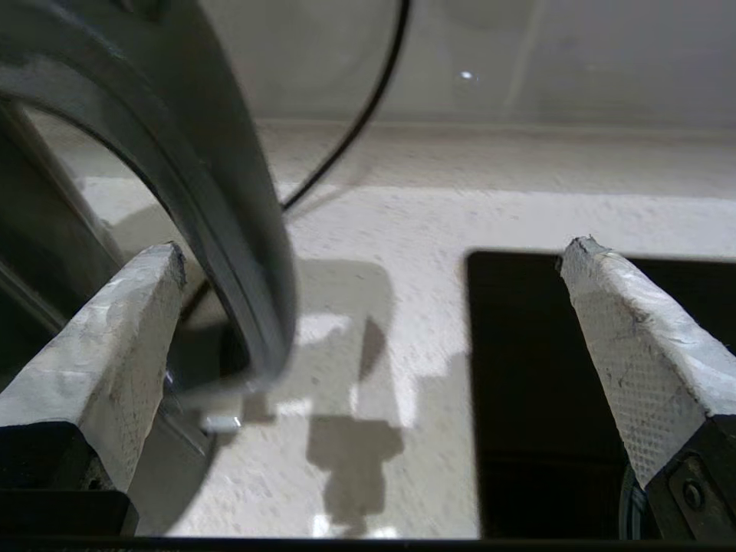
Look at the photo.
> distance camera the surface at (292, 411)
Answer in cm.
26.7 cm
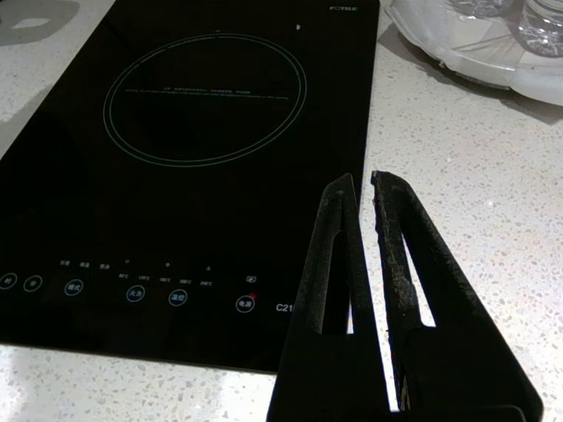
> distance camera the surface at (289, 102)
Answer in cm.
43.4 cm
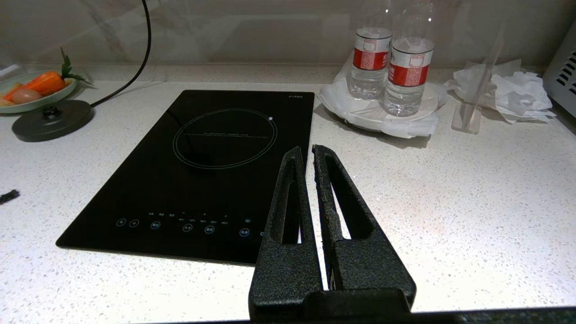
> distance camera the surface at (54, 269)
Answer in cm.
34.6 cm
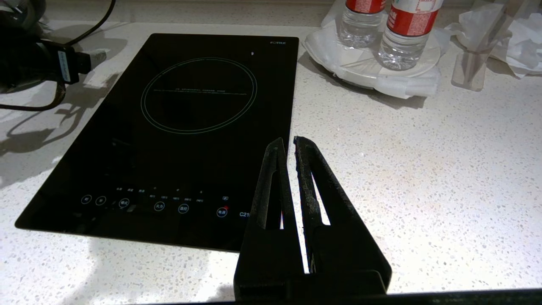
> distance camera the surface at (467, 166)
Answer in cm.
34.8 cm
